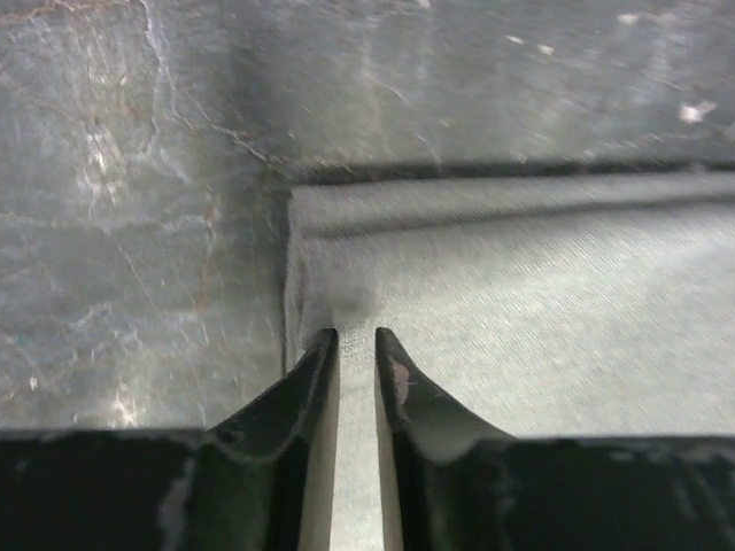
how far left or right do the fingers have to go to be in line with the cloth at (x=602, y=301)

right by 0.100 m

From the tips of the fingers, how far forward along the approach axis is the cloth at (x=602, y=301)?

around 0.039 m

